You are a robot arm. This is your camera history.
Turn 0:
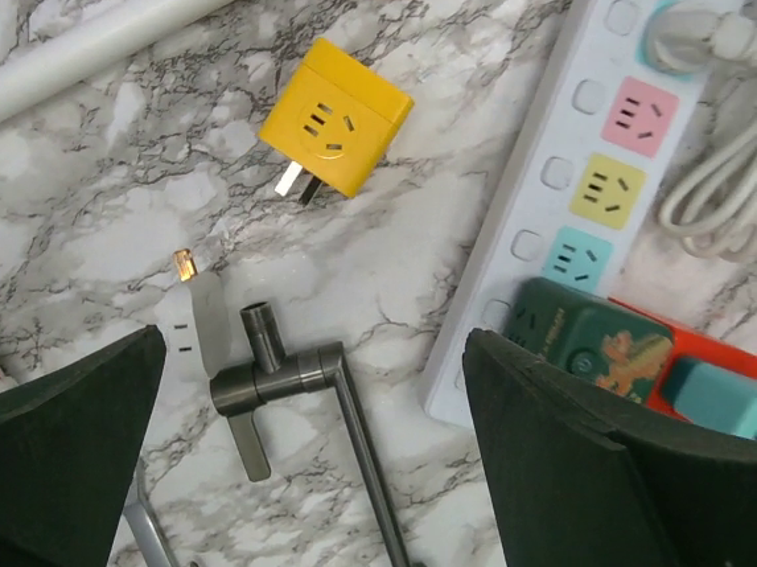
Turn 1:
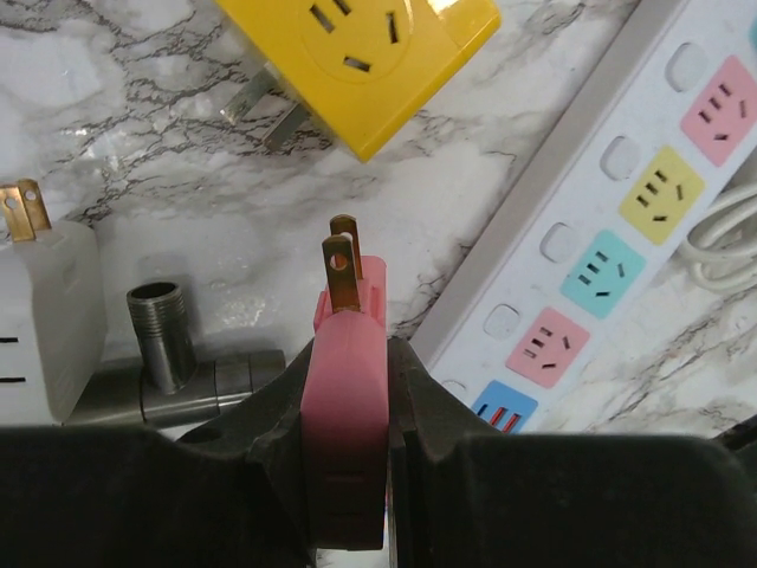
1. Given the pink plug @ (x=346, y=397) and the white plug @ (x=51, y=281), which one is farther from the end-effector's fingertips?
white plug
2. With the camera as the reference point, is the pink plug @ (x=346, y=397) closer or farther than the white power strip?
closer
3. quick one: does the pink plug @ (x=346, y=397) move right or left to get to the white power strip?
right
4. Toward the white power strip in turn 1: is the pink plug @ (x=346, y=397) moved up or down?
up
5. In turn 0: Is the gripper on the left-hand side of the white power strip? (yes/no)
yes
